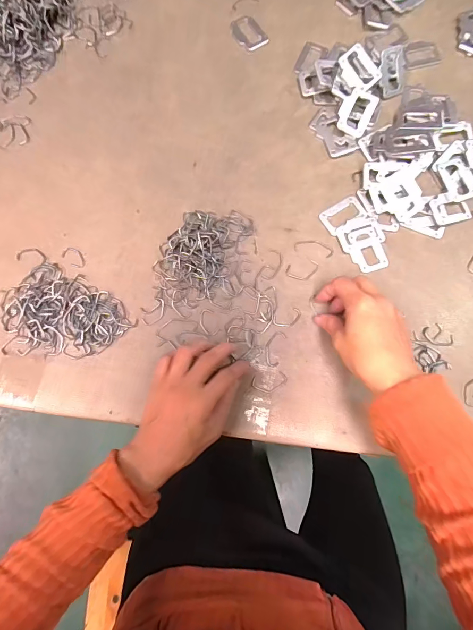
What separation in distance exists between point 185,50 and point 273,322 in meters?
0.39

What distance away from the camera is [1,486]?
1.10m

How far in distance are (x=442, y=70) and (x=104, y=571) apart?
2.692 feet

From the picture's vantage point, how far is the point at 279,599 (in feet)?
1.05

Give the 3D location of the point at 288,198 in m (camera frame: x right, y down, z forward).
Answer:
(0.063, -0.141, 0.422)

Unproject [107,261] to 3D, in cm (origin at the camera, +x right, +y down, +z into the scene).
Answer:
(-14.8, -6.1, 40.1)

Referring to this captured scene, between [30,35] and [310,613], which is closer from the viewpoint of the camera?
[310,613]

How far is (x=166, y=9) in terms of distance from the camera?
0.48 meters

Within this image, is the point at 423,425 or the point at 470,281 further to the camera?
the point at 470,281

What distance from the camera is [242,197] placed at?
0.42 metres

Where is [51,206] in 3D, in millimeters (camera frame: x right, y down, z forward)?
(-217, -127, 409)

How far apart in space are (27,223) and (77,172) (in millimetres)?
86

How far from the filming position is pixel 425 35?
0.47m

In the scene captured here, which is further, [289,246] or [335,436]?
[289,246]

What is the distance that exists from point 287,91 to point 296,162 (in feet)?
0.35

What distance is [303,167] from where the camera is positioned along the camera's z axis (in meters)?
0.43

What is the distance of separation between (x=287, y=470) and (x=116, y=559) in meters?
0.73

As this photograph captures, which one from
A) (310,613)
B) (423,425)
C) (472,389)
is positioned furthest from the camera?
(472,389)

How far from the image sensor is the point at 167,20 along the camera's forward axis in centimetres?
47.6

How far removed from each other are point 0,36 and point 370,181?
1.626ft

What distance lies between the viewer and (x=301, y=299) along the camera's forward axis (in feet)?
1.29

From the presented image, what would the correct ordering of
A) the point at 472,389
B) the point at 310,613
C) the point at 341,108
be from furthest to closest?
the point at 341,108 > the point at 472,389 > the point at 310,613

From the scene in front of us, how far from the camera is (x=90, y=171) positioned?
1.398ft
